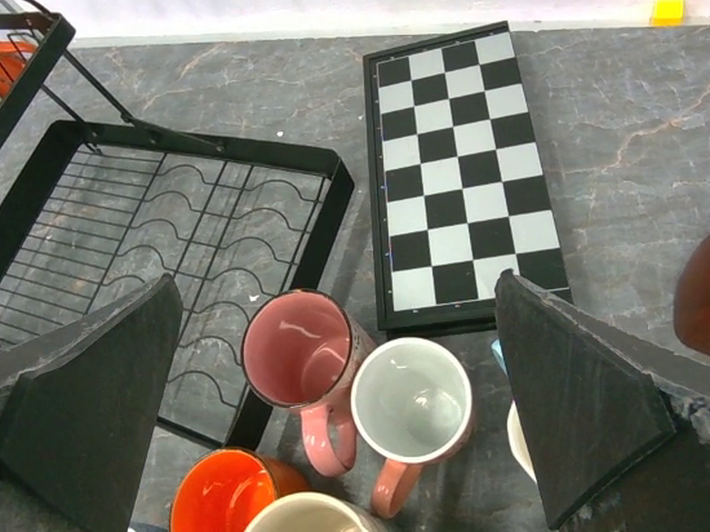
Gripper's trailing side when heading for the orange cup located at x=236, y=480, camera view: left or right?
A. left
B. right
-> B
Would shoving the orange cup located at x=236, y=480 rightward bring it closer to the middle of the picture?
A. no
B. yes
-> B
